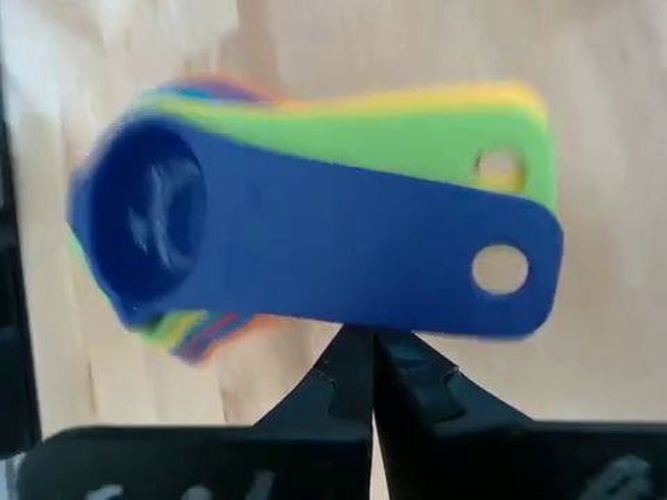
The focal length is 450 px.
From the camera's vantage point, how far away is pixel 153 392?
0.735 feet

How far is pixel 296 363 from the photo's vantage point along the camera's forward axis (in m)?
0.184

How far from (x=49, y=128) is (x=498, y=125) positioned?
0.280m

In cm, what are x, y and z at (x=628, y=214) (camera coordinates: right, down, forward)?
(8.6, -1.0, 13.1)

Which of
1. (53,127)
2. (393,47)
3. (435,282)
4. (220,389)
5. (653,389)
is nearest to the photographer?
(435,282)

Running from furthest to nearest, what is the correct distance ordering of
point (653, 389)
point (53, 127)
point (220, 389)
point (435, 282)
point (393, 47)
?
point (53, 127) > point (220, 389) > point (393, 47) > point (653, 389) > point (435, 282)

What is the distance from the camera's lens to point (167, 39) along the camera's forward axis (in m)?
0.226

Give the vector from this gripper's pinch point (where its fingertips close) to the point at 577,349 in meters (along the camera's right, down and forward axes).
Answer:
(0.064, 0.011, 0.028)

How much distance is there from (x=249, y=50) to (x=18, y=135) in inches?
7.48

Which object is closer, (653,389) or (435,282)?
(435,282)

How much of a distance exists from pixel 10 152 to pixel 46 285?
97 millimetres

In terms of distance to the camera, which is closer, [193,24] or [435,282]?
[435,282]

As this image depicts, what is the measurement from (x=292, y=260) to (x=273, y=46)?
130 mm

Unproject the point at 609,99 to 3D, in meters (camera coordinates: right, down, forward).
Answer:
(0.082, -0.045, 0.135)

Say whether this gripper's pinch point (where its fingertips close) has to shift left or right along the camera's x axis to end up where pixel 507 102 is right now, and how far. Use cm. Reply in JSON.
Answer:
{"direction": "right", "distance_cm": 2.6}

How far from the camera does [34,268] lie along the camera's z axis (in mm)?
278

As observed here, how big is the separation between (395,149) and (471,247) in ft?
0.086

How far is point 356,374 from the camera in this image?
0.073 m

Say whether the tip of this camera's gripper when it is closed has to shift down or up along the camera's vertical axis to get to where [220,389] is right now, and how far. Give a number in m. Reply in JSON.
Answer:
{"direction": "down", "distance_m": 0.044}

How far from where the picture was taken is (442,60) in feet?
0.522

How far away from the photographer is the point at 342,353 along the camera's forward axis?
82 millimetres

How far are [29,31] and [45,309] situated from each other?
17.8cm

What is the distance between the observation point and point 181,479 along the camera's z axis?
0.119 ft

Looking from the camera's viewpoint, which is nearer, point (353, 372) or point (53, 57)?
point (353, 372)

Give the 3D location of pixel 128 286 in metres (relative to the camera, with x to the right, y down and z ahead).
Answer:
(-0.059, 0.011, 0.130)

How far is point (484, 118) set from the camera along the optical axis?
0.093 meters

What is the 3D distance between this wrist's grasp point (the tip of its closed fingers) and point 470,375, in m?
0.060
